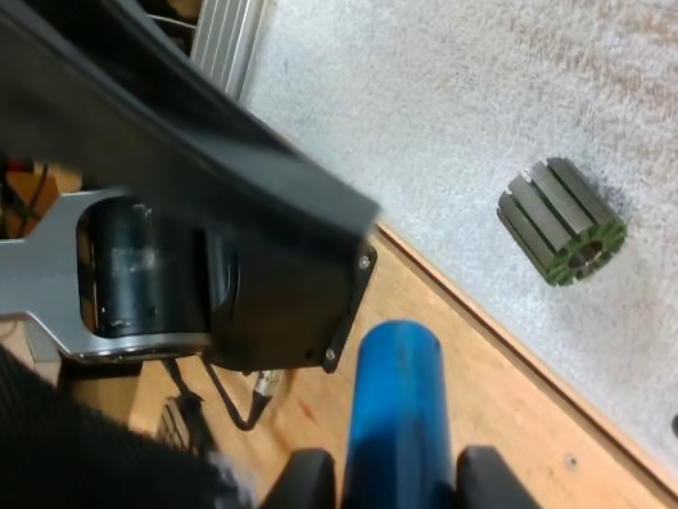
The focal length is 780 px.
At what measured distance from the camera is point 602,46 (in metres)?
0.349

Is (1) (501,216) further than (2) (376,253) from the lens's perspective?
No

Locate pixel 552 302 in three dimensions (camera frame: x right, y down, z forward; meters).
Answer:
(0.101, 0.023, 0.367)

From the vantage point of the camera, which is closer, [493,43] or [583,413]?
[583,413]

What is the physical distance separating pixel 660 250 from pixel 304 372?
0.281m

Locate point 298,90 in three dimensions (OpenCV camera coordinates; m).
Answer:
(-0.029, -0.116, 0.559)

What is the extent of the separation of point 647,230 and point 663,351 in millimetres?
51

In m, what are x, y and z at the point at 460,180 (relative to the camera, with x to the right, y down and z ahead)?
(0.065, -0.040, 0.421)

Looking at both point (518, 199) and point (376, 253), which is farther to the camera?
point (376, 253)

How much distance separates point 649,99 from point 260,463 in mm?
391

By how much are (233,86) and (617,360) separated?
393 millimetres

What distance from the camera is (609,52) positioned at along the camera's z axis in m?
0.346

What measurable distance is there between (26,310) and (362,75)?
0.242 meters

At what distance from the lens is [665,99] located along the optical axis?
32.3cm

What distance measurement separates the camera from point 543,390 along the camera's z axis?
37.1 centimetres

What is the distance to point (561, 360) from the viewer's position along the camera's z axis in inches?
14.23

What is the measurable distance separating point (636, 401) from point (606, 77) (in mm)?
142

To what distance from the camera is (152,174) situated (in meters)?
0.103

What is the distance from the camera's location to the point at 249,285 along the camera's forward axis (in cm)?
44.1

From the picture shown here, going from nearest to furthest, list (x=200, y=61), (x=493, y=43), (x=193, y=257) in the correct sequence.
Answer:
(x=493, y=43), (x=193, y=257), (x=200, y=61)

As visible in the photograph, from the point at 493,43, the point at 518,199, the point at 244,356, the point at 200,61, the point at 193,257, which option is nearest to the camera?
the point at 518,199

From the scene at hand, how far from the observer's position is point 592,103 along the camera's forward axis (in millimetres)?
353

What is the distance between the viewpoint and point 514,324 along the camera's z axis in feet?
1.267
